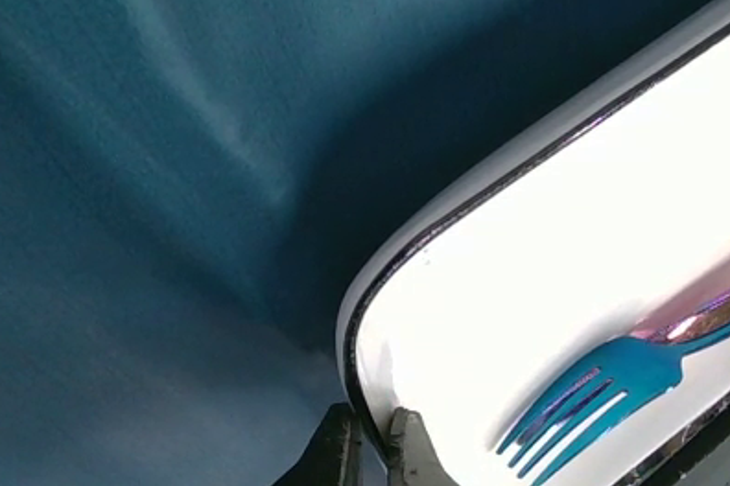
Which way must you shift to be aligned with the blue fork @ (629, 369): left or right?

right

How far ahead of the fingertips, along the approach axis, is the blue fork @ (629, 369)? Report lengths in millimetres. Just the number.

49

